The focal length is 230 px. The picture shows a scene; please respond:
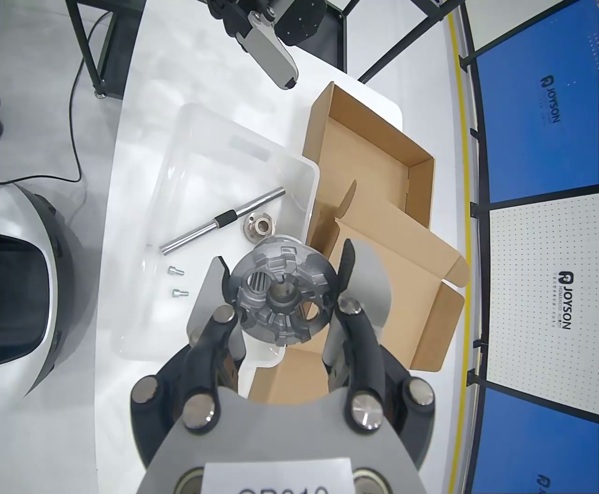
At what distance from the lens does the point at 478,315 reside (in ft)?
5.74

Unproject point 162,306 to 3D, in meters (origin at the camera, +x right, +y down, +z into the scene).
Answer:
(-0.191, 0.097, 0.325)

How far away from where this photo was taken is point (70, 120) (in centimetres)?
78.8

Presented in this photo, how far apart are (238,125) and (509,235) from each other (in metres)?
2.17

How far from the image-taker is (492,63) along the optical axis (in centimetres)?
169.0

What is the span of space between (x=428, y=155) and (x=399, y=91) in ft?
4.97

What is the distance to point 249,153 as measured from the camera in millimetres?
369

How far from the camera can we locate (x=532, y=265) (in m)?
1.47

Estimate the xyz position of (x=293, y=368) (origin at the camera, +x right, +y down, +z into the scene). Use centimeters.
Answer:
(0.0, 23.5, 40.7)

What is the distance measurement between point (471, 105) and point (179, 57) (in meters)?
2.59

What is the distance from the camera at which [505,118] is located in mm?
1627

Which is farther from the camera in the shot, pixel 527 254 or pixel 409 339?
pixel 527 254

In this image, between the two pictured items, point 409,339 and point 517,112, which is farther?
point 517,112

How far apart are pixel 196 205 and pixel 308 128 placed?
27.1cm

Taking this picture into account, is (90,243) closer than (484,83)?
Yes

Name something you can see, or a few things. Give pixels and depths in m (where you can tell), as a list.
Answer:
- grey cast metal housing [281, 292]: 0.114 m
- clear plastic bin [187, 140]
- small round flange [257, 225]: 0.375 m
- steel rod [222, 220]: 0.363 m

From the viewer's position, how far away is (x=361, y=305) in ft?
0.30

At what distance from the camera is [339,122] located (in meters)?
0.50
